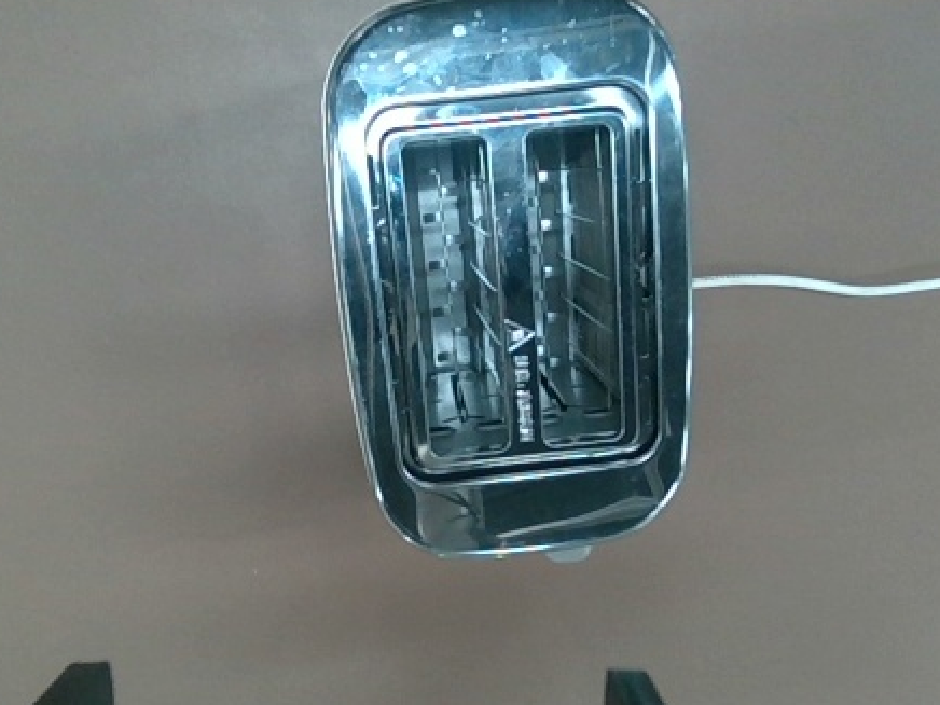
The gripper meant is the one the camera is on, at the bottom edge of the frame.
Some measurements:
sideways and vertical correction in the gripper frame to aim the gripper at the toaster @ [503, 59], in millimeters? Right: 46mm, then up: 171mm
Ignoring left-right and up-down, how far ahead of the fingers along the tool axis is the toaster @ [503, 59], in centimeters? Around 19.5cm
